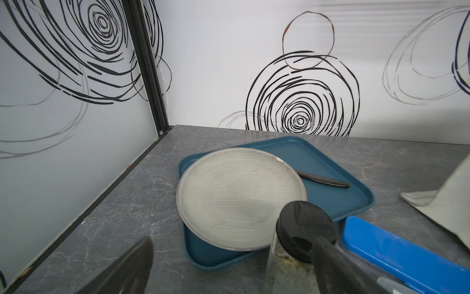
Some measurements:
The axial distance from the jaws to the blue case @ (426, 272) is 4 centimeters.
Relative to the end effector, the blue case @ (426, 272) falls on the right.
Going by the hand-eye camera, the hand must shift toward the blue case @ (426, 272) down.
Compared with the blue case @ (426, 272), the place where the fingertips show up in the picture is higher.
